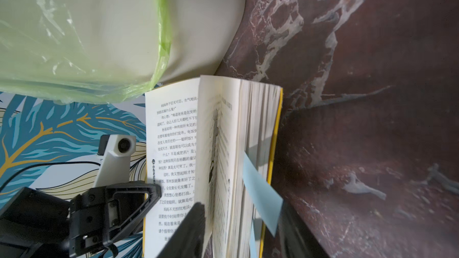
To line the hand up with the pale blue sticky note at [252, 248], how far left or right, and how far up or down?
right 0.4 in, down 2.8 in
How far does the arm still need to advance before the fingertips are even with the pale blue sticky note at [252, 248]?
approximately 0.7 in
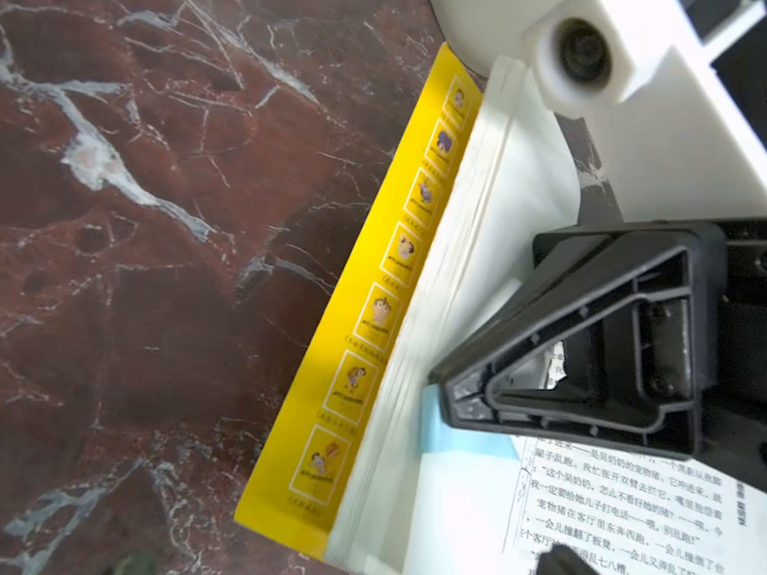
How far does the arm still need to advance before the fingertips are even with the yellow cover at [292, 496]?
approximately 1.5 in
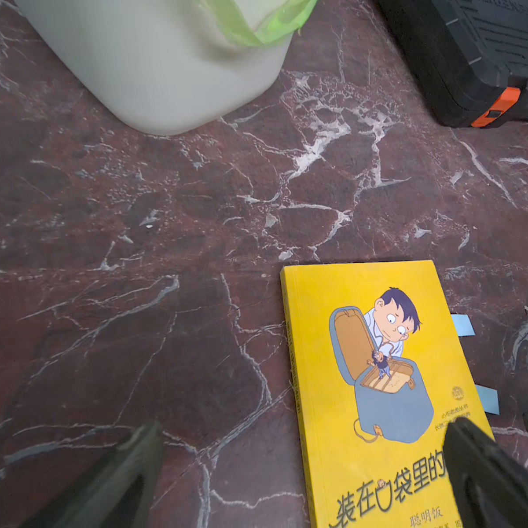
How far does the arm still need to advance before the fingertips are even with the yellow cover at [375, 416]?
approximately 3.1 in
